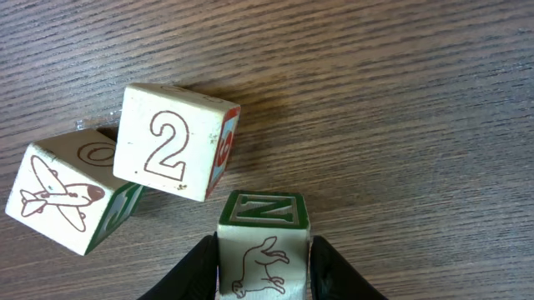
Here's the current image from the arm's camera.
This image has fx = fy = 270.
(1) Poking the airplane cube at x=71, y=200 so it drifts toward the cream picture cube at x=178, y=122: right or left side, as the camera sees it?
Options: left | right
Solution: left
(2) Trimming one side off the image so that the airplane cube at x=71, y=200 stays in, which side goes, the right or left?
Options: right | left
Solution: right
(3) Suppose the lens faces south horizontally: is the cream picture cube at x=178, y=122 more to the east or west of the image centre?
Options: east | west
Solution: east
